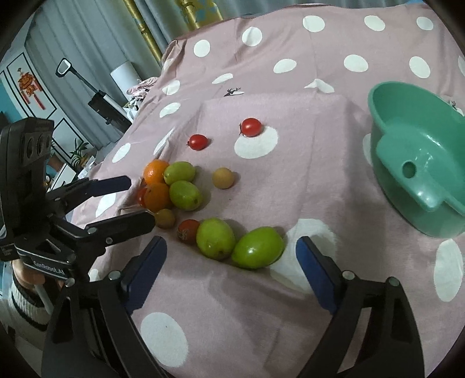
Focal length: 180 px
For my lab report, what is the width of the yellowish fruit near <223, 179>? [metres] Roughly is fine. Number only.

0.03

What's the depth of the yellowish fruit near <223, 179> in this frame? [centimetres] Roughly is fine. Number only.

21

